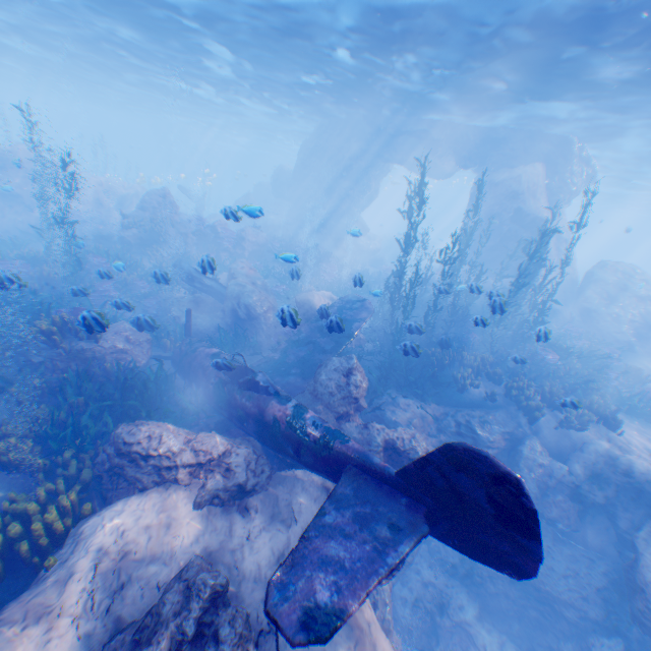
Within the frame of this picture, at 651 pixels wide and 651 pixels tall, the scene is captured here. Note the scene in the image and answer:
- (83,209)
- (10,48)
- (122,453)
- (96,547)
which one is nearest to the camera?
(96,547)

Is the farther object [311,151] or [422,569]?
[311,151]

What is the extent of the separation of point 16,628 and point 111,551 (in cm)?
118

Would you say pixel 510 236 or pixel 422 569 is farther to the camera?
pixel 510 236

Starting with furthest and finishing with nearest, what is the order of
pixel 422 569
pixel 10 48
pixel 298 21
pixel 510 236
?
1. pixel 10 48
2. pixel 510 236
3. pixel 298 21
4. pixel 422 569

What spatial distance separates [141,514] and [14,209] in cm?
2666

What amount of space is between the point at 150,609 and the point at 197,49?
25.5 m

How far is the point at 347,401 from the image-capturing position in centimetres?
859

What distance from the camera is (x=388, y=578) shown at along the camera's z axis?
6.05 m

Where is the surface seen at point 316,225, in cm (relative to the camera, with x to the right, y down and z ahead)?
(-88, -1017, 3303)

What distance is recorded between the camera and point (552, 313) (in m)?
21.5

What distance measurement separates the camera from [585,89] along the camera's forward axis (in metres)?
14.7

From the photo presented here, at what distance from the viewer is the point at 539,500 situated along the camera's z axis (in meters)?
10.4

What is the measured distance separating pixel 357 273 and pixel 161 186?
195 feet

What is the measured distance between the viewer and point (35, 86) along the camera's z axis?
45469mm

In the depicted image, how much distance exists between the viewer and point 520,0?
994cm

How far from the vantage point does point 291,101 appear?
26.6 metres

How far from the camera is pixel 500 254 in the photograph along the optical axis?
22.5 meters

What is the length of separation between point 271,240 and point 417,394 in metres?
19.2

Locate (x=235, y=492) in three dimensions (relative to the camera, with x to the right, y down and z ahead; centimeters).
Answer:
(-178, 331, 645)

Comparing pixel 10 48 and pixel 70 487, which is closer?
pixel 70 487

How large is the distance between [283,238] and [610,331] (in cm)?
2443

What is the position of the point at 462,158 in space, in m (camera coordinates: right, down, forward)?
(10.11, -12.37, 24.06)
